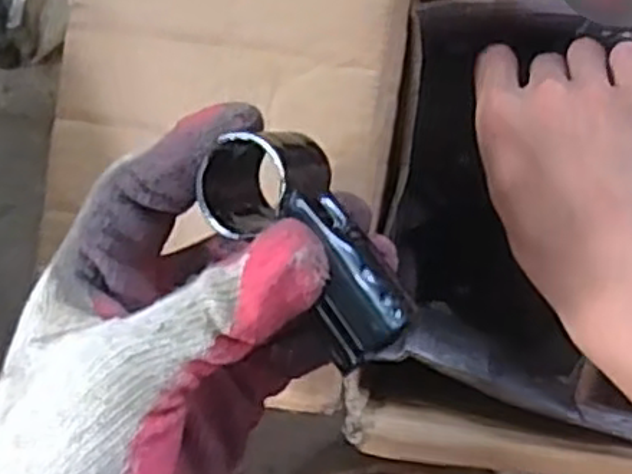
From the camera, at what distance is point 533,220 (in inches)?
13.47

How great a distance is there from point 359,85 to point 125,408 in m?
0.168

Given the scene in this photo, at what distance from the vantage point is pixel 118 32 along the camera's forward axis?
1.211ft

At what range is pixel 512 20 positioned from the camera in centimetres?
41.1

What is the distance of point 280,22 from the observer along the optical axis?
1.173 ft

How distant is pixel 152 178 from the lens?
28.5 centimetres

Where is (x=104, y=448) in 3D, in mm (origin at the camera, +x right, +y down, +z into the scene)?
(-53, 55, 245)

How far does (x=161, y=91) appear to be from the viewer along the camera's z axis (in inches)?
14.50

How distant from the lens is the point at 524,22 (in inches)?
16.21

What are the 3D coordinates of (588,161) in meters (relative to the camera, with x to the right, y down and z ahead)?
(0.112, -0.031, 0.329)

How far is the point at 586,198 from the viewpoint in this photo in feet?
1.062

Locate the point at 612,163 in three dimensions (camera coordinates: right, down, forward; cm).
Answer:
(12.2, -3.0, 32.8)

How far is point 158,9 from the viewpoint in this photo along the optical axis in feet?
1.188
